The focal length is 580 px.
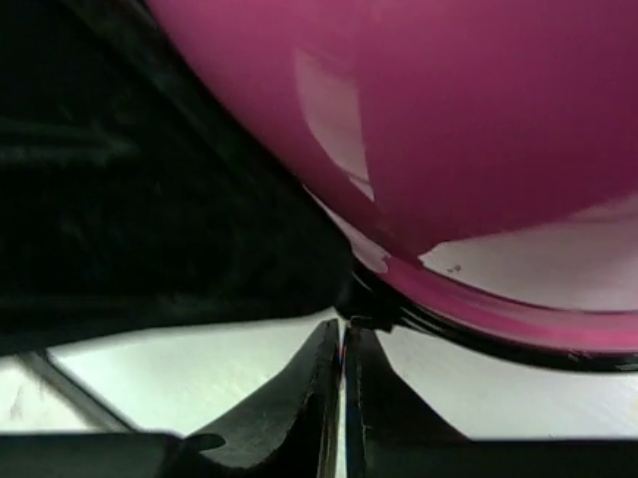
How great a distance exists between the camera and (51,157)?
0.066 m

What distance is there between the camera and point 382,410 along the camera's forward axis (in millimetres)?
88

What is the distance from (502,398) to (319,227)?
162 millimetres

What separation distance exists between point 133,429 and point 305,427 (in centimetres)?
21.2

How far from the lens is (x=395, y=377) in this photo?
104 mm

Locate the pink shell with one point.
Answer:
(552, 53)

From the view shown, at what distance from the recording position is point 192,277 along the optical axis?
0.255ft

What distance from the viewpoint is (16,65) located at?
0.062 meters

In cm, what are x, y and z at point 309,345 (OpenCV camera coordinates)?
(-0.2, 2.4, 12.7)

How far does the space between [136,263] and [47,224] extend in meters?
0.011

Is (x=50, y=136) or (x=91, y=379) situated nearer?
(x=50, y=136)

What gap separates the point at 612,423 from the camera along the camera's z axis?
0.198m

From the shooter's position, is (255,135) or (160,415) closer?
(255,135)

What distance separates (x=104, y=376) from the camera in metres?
0.283

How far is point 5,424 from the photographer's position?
296 mm

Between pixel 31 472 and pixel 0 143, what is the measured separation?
0.042 meters

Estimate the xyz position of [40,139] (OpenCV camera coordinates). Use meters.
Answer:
(-0.030, -0.011, 0.065)

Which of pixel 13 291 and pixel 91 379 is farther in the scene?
pixel 91 379
